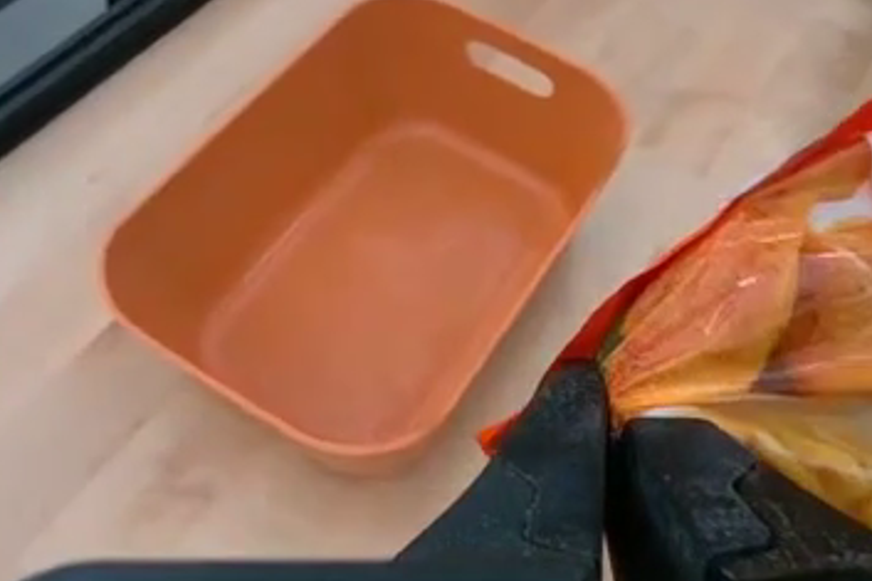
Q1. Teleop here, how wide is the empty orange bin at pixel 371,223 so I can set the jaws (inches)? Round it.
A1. 6 in

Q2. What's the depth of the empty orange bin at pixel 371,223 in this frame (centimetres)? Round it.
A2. 40 cm

